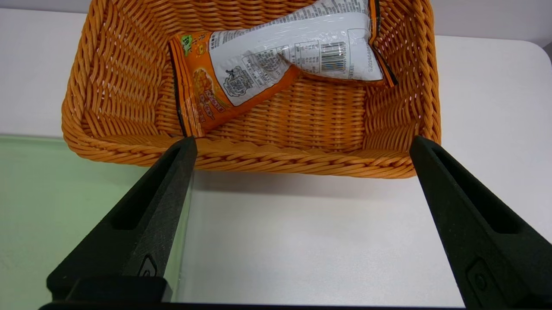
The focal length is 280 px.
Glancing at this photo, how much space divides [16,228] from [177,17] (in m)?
0.271

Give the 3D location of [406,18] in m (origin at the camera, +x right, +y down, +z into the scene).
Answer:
(0.119, -0.129, 0.258)

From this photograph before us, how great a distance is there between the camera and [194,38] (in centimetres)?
26.6

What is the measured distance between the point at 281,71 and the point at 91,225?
24.1 centimetres

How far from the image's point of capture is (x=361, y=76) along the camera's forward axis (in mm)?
246

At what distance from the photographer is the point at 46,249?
0.890 feet

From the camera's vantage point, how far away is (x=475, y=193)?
0.280 feet

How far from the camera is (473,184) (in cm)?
8.7

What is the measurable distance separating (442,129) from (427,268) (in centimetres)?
15.2

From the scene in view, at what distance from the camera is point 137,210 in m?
0.082

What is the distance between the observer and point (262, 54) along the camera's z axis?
0.231 metres

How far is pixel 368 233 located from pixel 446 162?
20.1 centimetres

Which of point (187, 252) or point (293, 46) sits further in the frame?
point (187, 252)

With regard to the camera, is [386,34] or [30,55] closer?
[386,34]

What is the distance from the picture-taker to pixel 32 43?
0.337 metres

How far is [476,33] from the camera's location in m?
0.341

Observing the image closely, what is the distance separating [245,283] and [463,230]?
229 mm

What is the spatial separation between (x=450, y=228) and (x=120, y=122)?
0.844ft

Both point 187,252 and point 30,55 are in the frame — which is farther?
point 30,55

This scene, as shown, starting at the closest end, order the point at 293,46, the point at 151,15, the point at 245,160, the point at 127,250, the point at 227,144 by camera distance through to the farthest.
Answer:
the point at 127,250
the point at 245,160
the point at 293,46
the point at 227,144
the point at 151,15

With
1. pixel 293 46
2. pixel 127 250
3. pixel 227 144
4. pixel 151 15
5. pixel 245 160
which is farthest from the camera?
pixel 151 15

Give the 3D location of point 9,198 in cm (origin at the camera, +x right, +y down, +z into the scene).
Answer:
(-27.5, 4.3, 28.4)

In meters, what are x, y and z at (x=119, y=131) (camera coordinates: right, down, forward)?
(-0.137, -0.022, 0.241)
